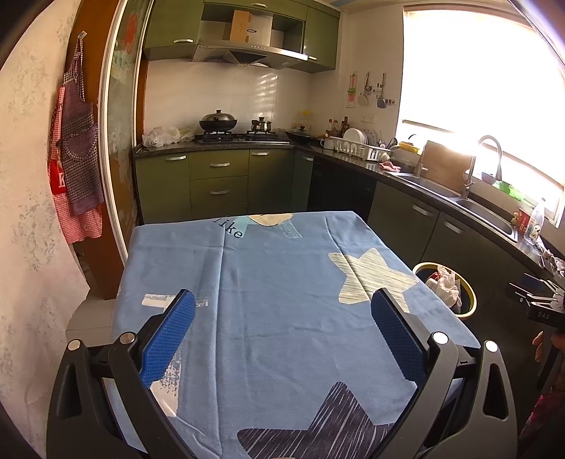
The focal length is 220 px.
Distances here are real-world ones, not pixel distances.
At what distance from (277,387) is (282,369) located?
2.8cm

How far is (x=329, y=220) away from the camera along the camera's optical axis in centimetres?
59.0

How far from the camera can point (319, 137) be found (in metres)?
1.732

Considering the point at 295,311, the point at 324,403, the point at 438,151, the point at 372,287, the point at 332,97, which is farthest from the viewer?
the point at 332,97

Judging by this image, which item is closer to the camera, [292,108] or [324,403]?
[324,403]

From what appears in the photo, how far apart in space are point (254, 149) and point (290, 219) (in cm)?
119.7

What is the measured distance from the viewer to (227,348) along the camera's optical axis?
0.254 m

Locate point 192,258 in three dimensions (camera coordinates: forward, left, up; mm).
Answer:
(411, 175, -51)

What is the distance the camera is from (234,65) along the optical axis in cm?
155.9

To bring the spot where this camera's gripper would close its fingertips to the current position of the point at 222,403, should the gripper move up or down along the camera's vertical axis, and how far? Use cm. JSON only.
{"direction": "down", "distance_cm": 15.9}

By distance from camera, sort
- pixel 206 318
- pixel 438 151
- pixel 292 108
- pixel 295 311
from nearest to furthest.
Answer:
pixel 206 318, pixel 295 311, pixel 438 151, pixel 292 108

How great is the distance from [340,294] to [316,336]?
103mm

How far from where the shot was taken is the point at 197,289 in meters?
0.342

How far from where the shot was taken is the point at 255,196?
1765mm

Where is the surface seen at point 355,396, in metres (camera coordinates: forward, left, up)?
(0.199, -0.093, -0.201)

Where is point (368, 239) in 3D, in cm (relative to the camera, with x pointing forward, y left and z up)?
(54.8, -23.7, -1.7)

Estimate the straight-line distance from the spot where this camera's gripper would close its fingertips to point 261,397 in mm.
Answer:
171

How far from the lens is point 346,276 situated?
41.0cm

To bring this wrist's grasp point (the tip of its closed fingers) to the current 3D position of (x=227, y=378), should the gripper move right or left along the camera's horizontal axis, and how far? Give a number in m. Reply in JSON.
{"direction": "left", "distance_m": 0.063}

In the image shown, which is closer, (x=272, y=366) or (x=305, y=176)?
(x=272, y=366)

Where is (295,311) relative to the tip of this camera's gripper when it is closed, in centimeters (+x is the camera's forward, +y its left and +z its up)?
(19.6, -2.5, -8.8)

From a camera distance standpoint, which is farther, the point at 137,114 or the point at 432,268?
the point at 137,114

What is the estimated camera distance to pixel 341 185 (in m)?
1.314

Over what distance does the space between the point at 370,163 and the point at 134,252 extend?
134.2 centimetres

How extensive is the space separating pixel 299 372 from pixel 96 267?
1.255 metres

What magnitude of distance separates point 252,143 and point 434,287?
1.517 meters

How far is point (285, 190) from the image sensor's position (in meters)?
1.863
